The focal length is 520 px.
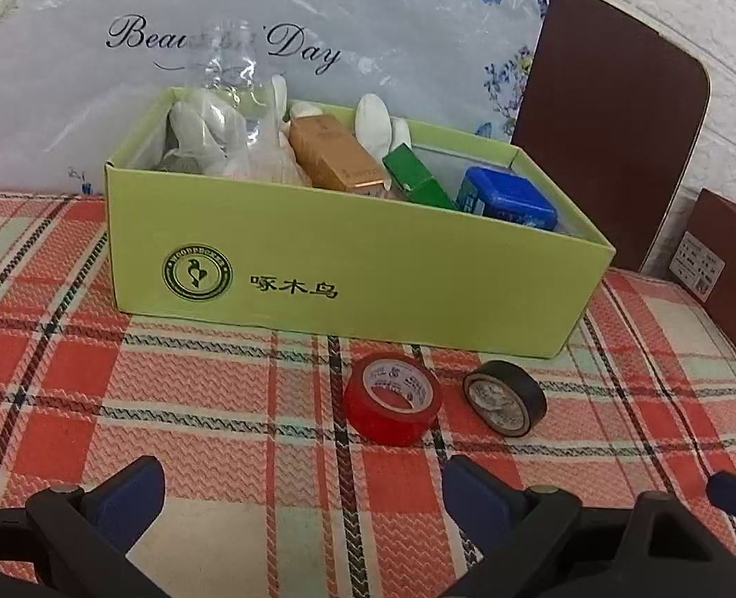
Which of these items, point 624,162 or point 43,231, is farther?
point 624,162

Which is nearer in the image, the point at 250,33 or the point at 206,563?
the point at 206,563

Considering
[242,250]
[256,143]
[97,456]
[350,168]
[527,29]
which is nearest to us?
[97,456]

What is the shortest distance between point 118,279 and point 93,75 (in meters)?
0.192

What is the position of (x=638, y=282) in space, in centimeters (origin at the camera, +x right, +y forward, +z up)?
(27.2, 46.9, 2.0)

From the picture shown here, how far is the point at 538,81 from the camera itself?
38.9cm

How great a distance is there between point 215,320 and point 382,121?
187 mm

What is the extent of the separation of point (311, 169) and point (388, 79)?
0.397ft

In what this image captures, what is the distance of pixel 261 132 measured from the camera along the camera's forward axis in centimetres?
32.1

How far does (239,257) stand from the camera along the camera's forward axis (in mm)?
250

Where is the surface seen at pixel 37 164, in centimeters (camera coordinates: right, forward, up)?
(-26.7, 35.3, 11.7)

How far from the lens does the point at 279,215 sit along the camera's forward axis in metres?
0.239

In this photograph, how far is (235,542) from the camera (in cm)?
17.7

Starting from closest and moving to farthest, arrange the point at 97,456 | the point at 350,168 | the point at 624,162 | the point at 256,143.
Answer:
1. the point at 97,456
2. the point at 350,168
3. the point at 256,143
4. the point at 624,162

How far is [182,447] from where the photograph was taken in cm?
20.5

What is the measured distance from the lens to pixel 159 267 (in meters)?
0.247

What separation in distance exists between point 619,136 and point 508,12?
0.158 metres

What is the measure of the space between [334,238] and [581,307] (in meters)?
0.161

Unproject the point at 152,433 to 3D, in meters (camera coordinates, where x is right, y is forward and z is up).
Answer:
(-0.093, 0.206, -0.058)

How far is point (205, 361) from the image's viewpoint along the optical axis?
0.817 feet

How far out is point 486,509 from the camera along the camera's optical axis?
0.111m

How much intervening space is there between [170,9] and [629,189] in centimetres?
43.3
